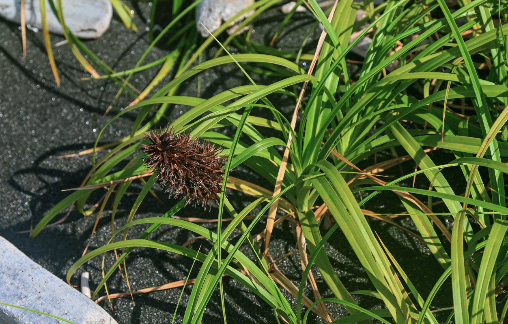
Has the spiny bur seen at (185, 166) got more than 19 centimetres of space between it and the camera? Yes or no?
Yes

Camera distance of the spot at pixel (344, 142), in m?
0.335 metres

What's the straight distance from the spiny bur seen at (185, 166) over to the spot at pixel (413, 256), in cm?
18.6 centimetres

